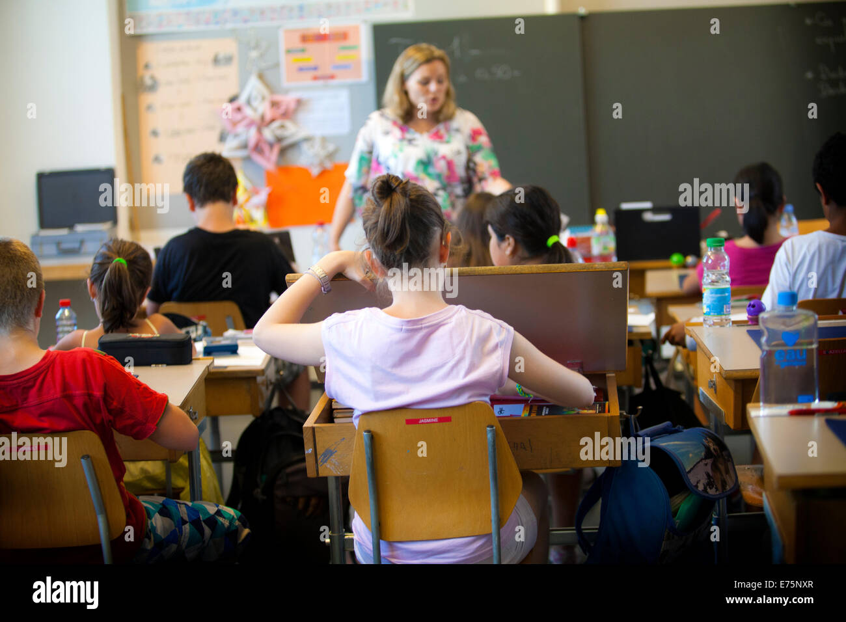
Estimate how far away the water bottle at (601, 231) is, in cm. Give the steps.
Edge pixels: (602, 208), (603, 261)
Physical size ≈ 29.3 cm
Size in the image = √((603 − 602)² + (261 − 208)²) = 53 px
Focal length ≈ 810 px
Distance from the camera = focal length × physical size / size in the image = 810 × 29.3 / 53 = 447.8 cm
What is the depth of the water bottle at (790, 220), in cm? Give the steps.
Edge pixels: (786, 203), (789, 237)
Physical size ≈ 19.6 cm
Size in the image = √((789 − 786)² + (237 − 203)²) = 34 px
Distance from the camera = focal length × physical size / size in the image = 810 × 19.6 / 34 = 466.9 cm
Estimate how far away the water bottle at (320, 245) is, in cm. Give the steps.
Edge pixels: (318, 222), (318, 261)
Physical size ≈ 25.5 cm
Size in the image = 261 − 222 = 39 px
Distance from the camera = focal length × physical size / size in the image = 810 × 25.5 / 39 = 529.6 cm
